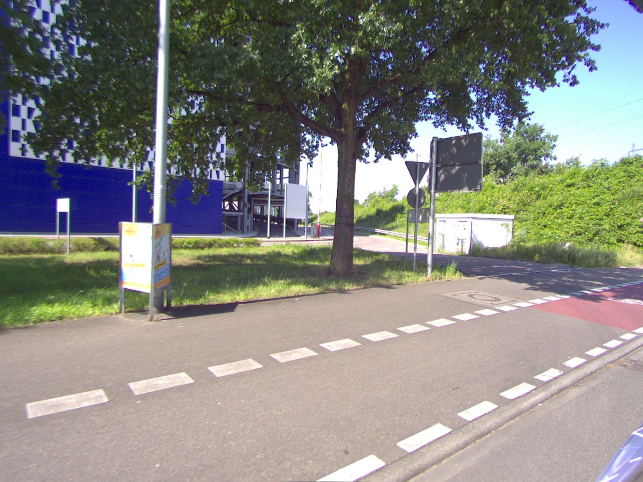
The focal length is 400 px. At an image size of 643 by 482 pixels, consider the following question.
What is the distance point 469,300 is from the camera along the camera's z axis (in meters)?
7.91

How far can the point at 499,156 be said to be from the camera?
6745 cm

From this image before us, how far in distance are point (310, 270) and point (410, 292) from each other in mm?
4415

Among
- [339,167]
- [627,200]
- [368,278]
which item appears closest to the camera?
[368,278]

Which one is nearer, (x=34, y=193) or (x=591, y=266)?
(x=591, y=266)

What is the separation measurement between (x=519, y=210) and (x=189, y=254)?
27153 mm

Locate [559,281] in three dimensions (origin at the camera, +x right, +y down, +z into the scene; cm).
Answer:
(682, 113, 1137)

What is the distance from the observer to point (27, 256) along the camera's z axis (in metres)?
13.4

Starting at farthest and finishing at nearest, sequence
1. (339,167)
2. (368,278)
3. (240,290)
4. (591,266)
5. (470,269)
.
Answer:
1. (591,266)
2. (470,269)
3. (339,167)
4. (368,278)
5. (240,290)

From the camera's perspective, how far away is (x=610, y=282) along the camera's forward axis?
11.8 meters

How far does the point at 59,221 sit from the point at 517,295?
28.4m

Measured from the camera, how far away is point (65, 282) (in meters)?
9.34

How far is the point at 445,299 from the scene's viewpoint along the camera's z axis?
787cm

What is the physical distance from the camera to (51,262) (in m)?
12.2

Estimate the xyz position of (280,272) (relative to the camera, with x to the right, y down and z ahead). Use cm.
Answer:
(-123, 90, 1205)

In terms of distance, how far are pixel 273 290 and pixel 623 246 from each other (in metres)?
22.6

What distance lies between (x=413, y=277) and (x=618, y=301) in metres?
4.49

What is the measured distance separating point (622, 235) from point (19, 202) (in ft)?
119

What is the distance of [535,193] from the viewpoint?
33.0 meters

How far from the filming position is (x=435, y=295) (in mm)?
8171

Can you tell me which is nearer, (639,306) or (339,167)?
(639,306)

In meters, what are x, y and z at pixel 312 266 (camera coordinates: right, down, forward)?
(-0.33, 0.92, 14.79)
